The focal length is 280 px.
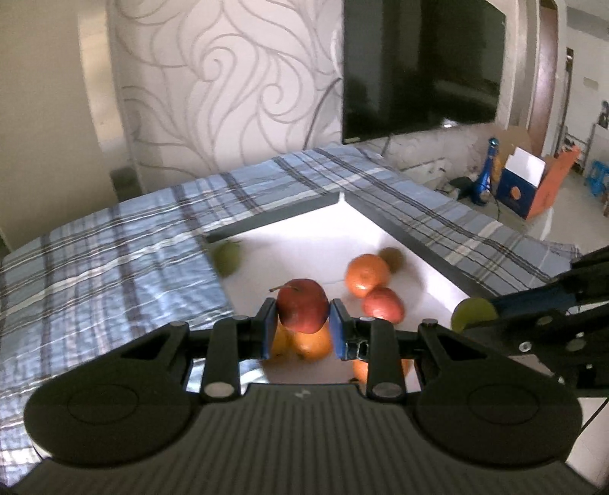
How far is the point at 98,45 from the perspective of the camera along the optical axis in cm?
27.9

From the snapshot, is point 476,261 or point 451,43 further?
point 451,43

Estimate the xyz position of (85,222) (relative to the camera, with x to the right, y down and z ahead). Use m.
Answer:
(-0.322, -0.025, 0.330)

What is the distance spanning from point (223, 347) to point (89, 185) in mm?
500

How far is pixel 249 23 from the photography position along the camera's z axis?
446 mm

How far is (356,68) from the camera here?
0.540 metres

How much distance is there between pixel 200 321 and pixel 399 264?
197 mm

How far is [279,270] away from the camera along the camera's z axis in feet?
0.932

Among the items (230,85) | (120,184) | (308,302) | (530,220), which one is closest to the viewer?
(308,302)

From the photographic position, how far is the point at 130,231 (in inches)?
13.55

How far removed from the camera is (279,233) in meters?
0.314

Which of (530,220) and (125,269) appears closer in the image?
(125,269)

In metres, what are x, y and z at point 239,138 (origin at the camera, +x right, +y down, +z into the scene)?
(-0.141, -0.219, 0.582)

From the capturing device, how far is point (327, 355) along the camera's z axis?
20.2 centimetres

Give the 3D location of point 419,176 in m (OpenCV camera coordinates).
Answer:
(0.435, -0.238, 0.995)

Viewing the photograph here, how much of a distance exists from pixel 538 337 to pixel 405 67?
737mm

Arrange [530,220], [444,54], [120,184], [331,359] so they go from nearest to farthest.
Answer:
[331,359], [120,184], [444,54], [530,220]

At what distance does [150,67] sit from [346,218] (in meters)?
0.449

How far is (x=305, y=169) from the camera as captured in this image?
47.7cm

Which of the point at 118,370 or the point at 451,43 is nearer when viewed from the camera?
the point at 118,370

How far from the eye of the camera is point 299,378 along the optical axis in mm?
187

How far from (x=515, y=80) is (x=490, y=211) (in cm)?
89.6

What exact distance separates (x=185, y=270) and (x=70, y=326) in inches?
6.10
